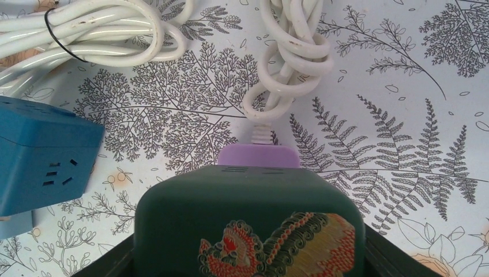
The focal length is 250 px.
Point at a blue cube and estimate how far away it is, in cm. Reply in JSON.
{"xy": [49, 139], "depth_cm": 14.8}
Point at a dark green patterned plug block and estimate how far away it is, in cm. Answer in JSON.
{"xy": [233, 221], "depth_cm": 5.9}
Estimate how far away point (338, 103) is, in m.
0.169
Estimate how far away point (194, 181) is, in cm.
6.5
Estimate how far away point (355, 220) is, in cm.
5.8
